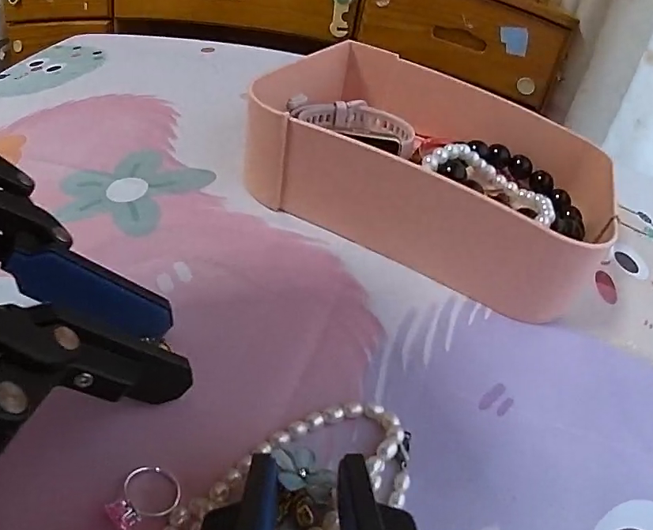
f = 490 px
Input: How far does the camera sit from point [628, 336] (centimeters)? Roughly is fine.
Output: 20
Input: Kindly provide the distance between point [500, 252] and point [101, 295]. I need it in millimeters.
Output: 143
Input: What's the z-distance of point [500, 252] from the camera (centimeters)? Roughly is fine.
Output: 18
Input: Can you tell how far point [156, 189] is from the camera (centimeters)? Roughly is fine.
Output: 23
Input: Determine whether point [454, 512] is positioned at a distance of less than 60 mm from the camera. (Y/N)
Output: N
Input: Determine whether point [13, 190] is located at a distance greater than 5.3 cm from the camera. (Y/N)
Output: Y
